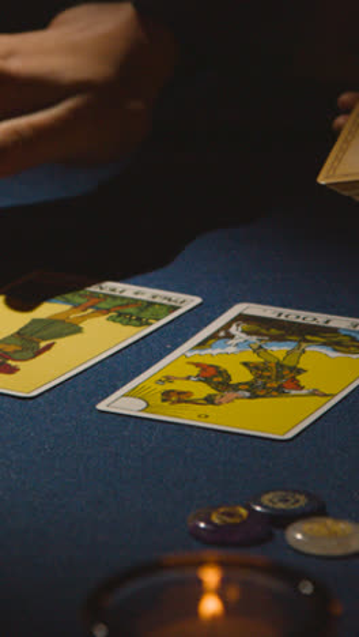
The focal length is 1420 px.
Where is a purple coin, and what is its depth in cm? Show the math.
Location: (229, 526)
Edges: (188, 523), (269, 528)
Span in the image = √((269 − 188)² + (528 − 523)²) = 81 px
True span ≈ 2.5 cm
Depth = focal length × true span ÷ span in the image = 1420 × 2.5 ÷ 81 = 43.8 cm
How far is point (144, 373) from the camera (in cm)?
56.0
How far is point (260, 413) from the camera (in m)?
0.523
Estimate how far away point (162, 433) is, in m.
0.509
